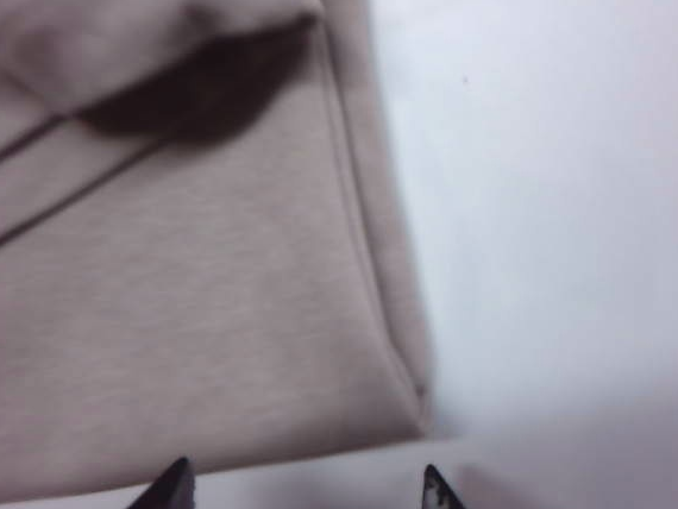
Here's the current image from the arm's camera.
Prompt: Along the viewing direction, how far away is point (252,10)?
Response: 9.2 cm

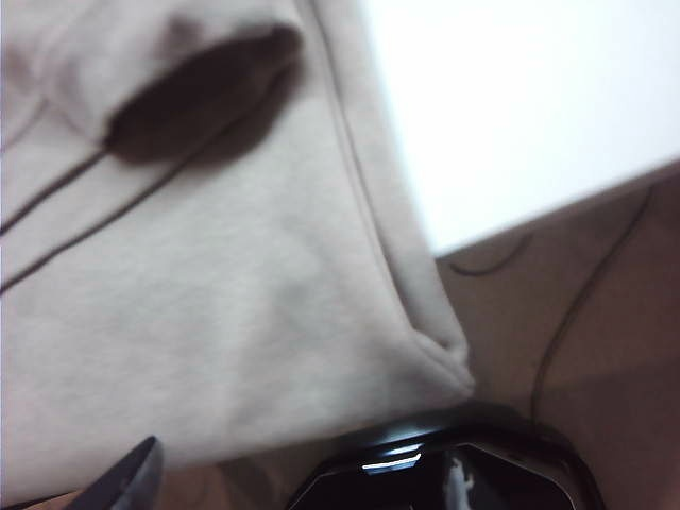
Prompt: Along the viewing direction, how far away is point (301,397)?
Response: 10.3 cm

